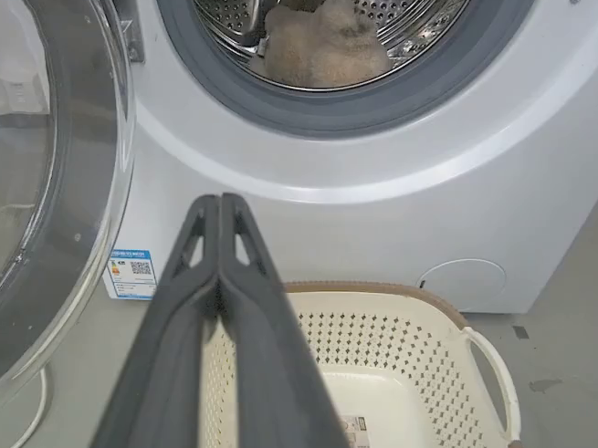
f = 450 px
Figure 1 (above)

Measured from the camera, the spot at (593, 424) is 24 inches away.
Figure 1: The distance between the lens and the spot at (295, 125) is 19 inches.
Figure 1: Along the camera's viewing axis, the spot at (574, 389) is 26 inches out.
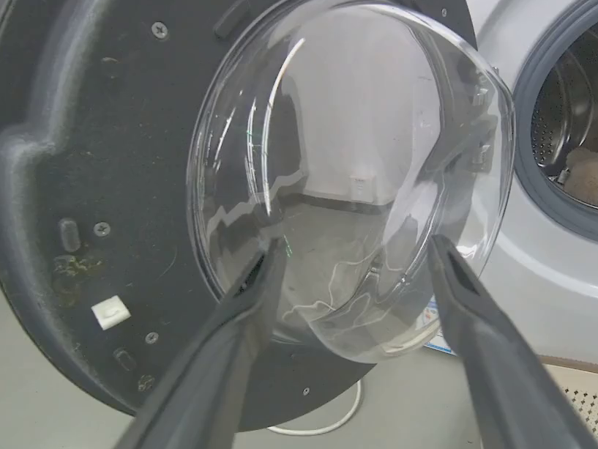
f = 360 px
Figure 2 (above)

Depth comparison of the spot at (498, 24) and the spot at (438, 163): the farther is the spot at (498, 24).
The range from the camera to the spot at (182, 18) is 8 inches.
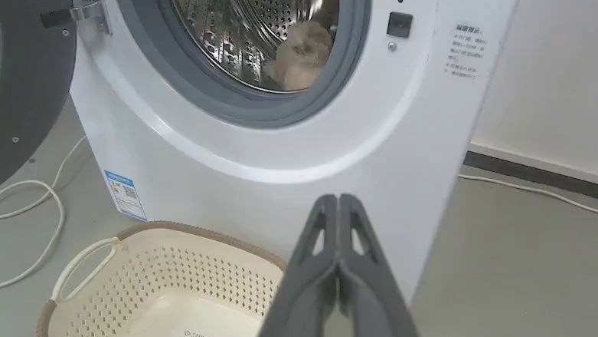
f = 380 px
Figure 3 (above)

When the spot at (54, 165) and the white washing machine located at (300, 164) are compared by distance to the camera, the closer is the white washing machine located at (300, 164).
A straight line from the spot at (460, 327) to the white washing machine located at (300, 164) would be 16 inches long.
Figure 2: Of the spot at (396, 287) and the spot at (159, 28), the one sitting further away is the spot at (396, 287).
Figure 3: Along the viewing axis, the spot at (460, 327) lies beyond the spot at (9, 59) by 6 inches.
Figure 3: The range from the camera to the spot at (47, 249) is 30 inches.
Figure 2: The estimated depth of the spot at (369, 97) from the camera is 10 inches.
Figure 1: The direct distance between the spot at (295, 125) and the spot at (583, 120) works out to 11 inches.
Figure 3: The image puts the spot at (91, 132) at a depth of 27 inches.
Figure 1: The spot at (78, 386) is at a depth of 23 inches.
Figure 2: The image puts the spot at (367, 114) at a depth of 10 inches.
